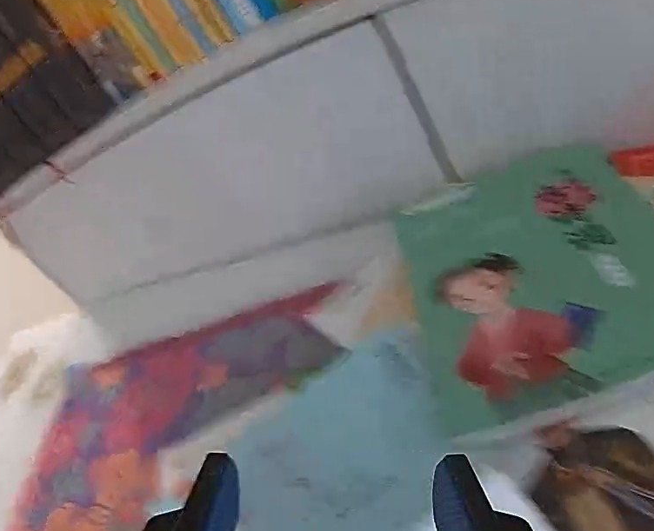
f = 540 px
### From where the camera stands, is point (229, 257) or point (258, 356) closer?
point (258, 356)

### Of the two, point (420, 73) and point (14, 507), which is closest to the camera?
point (420, 73)

### How far from the camera would you say point (343, 266) is, in inches?
17.4

### From point (431, 193), how far is point (420, 73), in inches?
4.3

